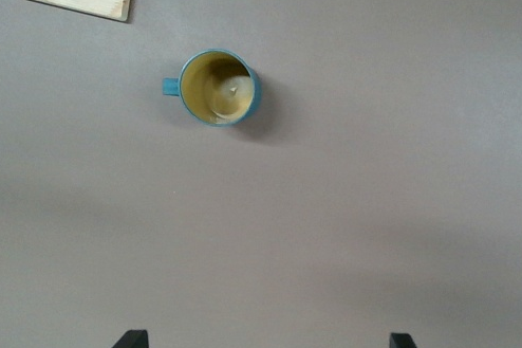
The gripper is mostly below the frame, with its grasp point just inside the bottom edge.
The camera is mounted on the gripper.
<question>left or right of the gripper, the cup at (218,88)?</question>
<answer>Left</answer>
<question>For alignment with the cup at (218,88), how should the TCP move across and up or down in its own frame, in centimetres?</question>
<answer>Left by 9.1 cm; up by 15.2 cm</answer>
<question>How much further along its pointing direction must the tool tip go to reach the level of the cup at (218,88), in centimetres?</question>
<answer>38.7 cm</answer>
